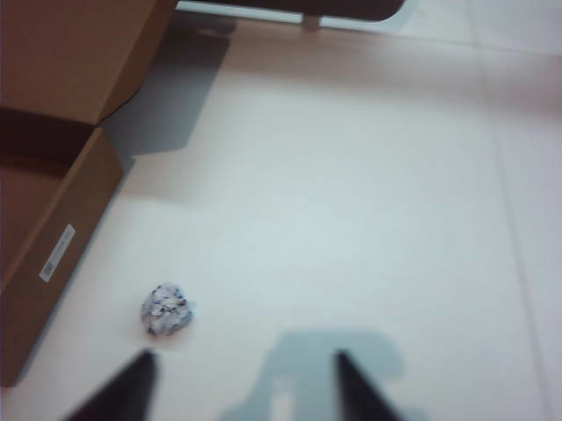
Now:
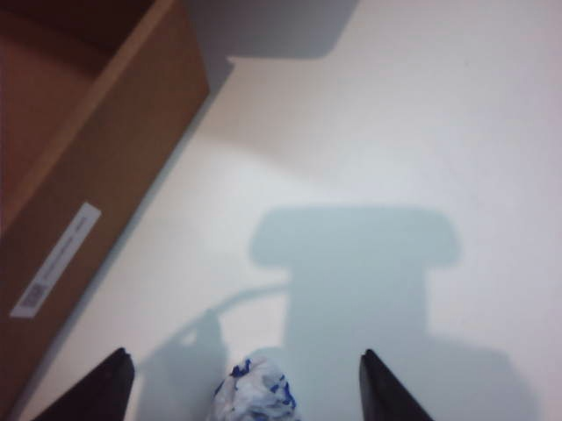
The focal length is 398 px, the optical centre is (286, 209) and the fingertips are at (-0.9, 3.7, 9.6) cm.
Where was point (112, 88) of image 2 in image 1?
[72, 180]
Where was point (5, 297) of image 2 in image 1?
[35, 268]
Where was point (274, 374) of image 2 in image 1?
[173, 287]
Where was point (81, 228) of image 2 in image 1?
[67, 237]
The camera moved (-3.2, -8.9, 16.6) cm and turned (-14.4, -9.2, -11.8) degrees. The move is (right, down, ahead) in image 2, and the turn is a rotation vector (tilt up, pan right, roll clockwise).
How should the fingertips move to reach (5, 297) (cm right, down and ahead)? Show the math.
Same point in image 1: (35, 268)
Lens distortion: small
Corrected for the turn = (35, 268) rotated by (14.4, 9.2, 11.8) degrees = (118, 125)
Parallax in y = 125 - 297 = -172 px
Pixels from centre = 125 - 209 = -84 px
Depth = (focal length * move down - pixels from centre * move ahead) / parallax = (398 * (-8.9) - (-84) * 16.6) / (-172) = (-3542.2 - (-1394.4)) / (-172) = -2147.8 / (-172) = 12.5 cm
Right of the camera = (x - centre x) * depth / focal length = (5 - 286) * 12.5 / 398 = -8.8 cm
Down from the camera = (y - centre y) * depth / focal length = (297 - 209) * 12.5 / 398 = 2.8 cm
Offset = (right, down, depth) - fingertips = (-8.8, 2.8, 12.5) - (-0.9, 3.7, 9.6) = (-7.9, -0.9, 2.9) cm
Between the fingers? no
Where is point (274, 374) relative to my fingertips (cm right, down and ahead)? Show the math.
Same point in image 1: (173, 287)
Lens distortion: small
Corrected for the turn = (173, 287) rotated by (14.4, 9.2, 11.8) degrees = (238, 168)
Parallax in y = 168 - 374 = -206 px
Pixels from centre = 168 - 209 = -41 px
Depth = (focal length * move down - pixels from centre * move ahead) / parallax = (398 * (-8.9) - (-41) * 16.6) / (-206) = (-3542.2 - (-680.6)) / (-206) = -2861.6 / (-206) = 13.9 cm
Right of the camera = (x - centre x) * depth / focal length = (274 - 286) * 13.9 / 398 = -0.4 cm
Down from the camera = (y - centre y) * depth / focal length = (374 - 209) * 13.9 / 398 = 5.8 cm
Offset = (right, down, depth) - fingertips = (-0.4, 5.8, 13.9) - (-0.9, 3.7, 9.6) = (0.5, 2.1, 4.3) cm
Between the fingers? no
